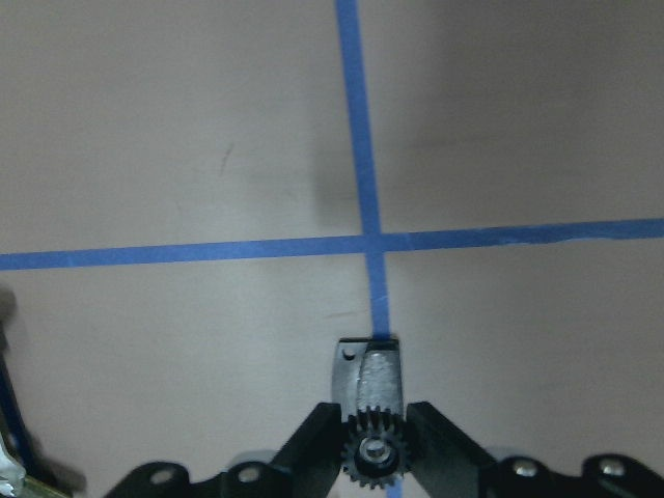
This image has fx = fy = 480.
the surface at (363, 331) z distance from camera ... 26.3 cm
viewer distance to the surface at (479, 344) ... 26.1 cm
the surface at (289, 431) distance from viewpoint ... 28.7 cm
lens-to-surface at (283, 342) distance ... 26.9 cm
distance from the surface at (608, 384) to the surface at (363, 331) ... 13.7 cm
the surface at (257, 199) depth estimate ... 24.4 cm
